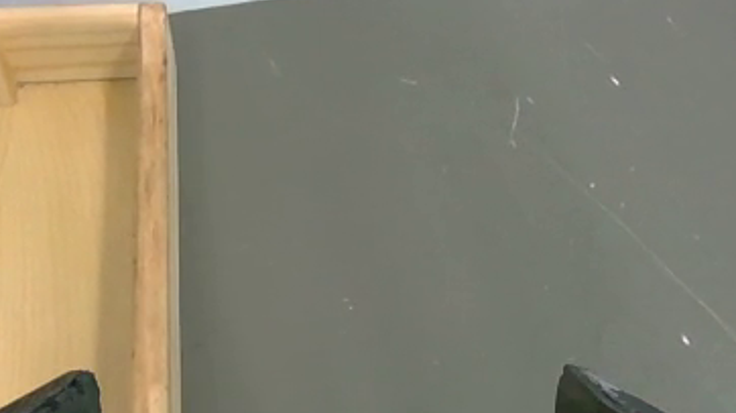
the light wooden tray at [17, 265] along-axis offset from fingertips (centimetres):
20.2
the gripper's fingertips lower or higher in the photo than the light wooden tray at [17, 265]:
lower
